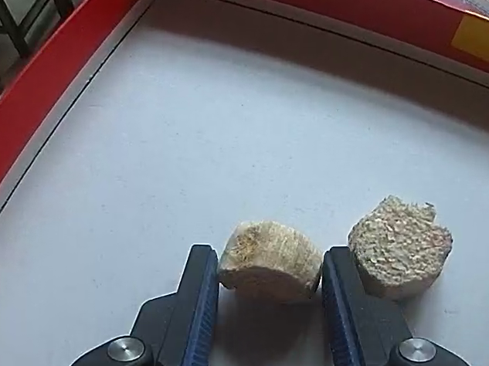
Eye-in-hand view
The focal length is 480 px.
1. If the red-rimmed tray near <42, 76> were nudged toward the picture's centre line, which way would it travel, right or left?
Right
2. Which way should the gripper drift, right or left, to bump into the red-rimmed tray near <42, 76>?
Left
